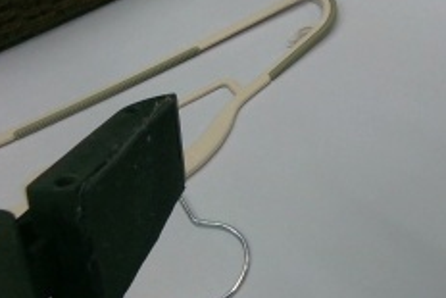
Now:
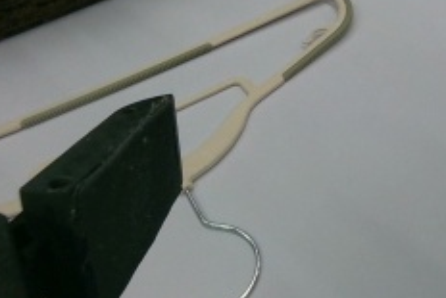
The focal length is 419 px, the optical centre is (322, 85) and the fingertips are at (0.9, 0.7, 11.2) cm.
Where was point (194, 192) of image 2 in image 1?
[184, 191]
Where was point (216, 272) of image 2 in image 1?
[205, 268]
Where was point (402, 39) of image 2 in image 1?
[387, 33]
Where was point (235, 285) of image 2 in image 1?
[224, 280]
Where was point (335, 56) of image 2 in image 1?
[321, 53]
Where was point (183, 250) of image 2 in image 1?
[173, 248]
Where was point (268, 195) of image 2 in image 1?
[256, 191]
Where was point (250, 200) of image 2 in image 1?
[239, 197]
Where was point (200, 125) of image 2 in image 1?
[190, 127]
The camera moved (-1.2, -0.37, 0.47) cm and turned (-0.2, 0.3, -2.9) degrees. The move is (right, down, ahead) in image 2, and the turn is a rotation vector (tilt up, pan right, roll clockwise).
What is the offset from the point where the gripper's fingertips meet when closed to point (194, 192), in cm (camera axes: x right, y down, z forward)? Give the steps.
Same point in image 1: (184, 191)
Lens distortion: small
Corrected for the turn = (184, 191) rotated by (0.2, -0.3, 2.9) degrees = (177, 182)
Shift in x = 177 - 194 = -17 px
Pixels from centre = 177 - 322 = -145 px
Depth = (focal length * move right - pixels from centre * move ahead) / shift = (419 * (-1.2) - (-145) * 0.47) / (-17) = (-502.8 - (-68.15)) / (-17) = -434.65 / (-17) = 25.6 cm
Right of the camera = (x - centre x) * depth / focal length = (194 - 322) * 25.6 / 419 = -7.8 cm
Down from the camera = (y - centre y) * depth / focal length = (192 - 85) * 25.6 / 419 = 6.5 cm
From the fingertips = (right, down, depth) - fingertips = (-7.8, 6.5, 25.6) - (0.9, 0.7, 11.2) = (-8.7, 5.8, 14.4) cm
Between the fingers? no
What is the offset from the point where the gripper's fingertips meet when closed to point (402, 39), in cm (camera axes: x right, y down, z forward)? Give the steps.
Same point in image 1: (387, 33)
Lens distortion: small
Corrected for the turn = (387, 33) rotated by (0.2, -0.3, 2.9) degrees = (387, 35)
Shift in x = 387 - 402 = -15 px
Pixels from centre = 387 - 322 = 65 px
Depth = (focal length * move right - pixels from centre * move ahead) / shift = (419 * (-1.2) - 65 * 0.47) / (-15) = (-502.8 - 30.55) / (-15) = -533.35 / (-15) = 35.6 cm
Right of the camera = (x - centre x) * depth / focal length = (402 - 322) * 35.6 / 419 = 6.8 cm
Down from the camera = (y - centre y) * depth / focal length = (39 - 85) * 35.6 / 419 = -3.9 cm
From the fingertips = (right, down, depth) - fingertips = (6.8, -3.9, 35.6) - (0.9, 0.7, 11.2) = (5.9, -4.6, 24.4) cm
Between the fingers? no
